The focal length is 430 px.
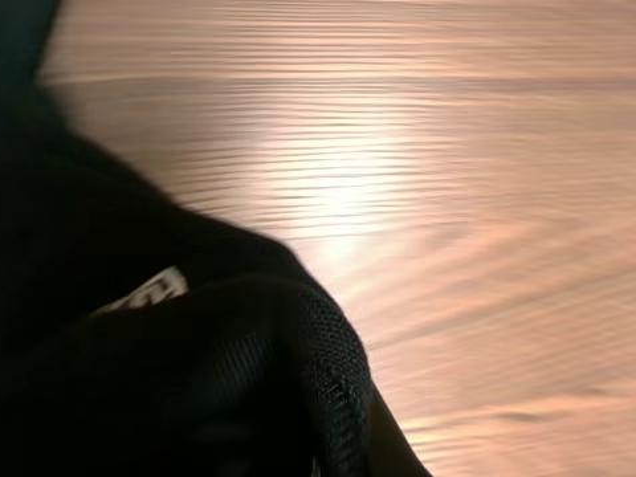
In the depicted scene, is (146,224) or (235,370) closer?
(235,370)

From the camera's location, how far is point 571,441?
11.38 inches

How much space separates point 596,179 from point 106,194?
0.298 meters

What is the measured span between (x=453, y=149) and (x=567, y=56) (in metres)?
0.100

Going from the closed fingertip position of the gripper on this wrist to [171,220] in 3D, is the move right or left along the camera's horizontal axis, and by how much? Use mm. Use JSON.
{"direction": "left", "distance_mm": 81}

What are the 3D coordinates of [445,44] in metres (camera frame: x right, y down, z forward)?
(0.076, -0.115, 0.250)

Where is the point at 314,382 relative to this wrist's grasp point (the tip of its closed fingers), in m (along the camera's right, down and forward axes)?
(-0.005, -0.007, -0.013)

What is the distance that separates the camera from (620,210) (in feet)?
0.921

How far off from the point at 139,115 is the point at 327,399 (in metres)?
0.198

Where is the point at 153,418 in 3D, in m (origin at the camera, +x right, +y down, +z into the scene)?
(-0.043, 0.047, 0.115)

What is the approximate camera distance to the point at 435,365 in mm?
266

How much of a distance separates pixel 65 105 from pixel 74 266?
81 mm

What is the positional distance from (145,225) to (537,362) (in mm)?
258

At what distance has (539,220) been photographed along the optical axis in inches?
10.64

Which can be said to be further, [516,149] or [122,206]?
[516,149]

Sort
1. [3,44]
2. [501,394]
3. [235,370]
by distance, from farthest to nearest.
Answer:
1. [501,394]
2. [3,44]
3. [235,370]

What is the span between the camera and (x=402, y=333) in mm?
260

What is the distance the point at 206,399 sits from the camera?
11.0 centimetres

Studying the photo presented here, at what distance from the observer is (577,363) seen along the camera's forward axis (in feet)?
0.933

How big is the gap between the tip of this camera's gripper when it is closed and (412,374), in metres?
0.184

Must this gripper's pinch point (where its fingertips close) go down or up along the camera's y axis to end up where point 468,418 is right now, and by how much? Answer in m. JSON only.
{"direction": "down", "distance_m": 0.083}

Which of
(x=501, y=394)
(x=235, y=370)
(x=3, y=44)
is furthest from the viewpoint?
(x=501, y=394)

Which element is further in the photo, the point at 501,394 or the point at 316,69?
the point at 501,394

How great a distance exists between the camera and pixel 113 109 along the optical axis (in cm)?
22.3

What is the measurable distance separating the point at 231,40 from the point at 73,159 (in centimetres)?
10.1

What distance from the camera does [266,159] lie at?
0.238 meters

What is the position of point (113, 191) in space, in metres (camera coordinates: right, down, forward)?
(-0.104, -0.024, 0.225)
